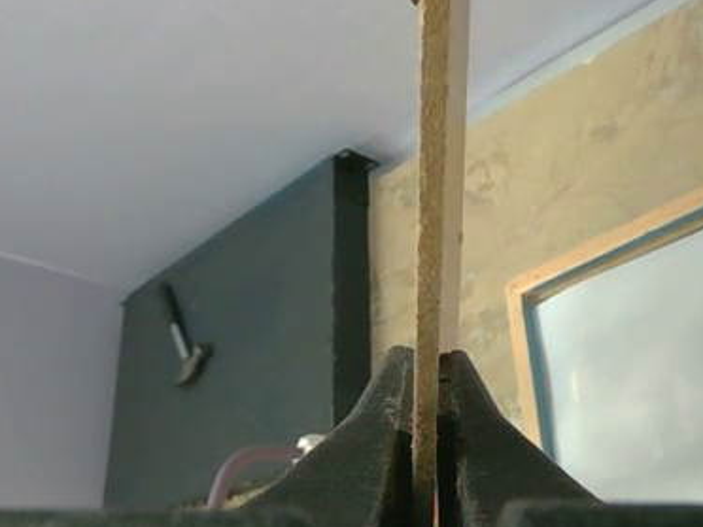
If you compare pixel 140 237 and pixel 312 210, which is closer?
pixel 312 210

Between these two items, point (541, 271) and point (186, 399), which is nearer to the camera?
point (541, 271)

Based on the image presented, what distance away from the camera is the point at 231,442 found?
2.629 feet

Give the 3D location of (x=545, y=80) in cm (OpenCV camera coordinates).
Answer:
(15.7, -14.8, 65.4)

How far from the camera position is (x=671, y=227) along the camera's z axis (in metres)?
0.523

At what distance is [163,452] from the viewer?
905mm

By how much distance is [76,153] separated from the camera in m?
0.829

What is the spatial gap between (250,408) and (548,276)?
33.8 centimetres

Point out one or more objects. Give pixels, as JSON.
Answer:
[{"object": "brown panel", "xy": [437, 97]}]

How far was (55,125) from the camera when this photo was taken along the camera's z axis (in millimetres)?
791

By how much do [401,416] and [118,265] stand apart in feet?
3.221

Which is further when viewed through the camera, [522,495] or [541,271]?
[541,271]

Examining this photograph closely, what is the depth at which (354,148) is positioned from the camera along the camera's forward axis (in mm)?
794

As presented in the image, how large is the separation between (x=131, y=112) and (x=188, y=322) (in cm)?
26.9

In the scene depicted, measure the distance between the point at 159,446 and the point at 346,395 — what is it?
1.019 ft

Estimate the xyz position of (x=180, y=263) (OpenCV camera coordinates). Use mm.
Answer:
(-199, 1, 999)

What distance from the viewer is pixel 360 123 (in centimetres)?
75.8

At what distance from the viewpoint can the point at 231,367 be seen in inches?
33.03
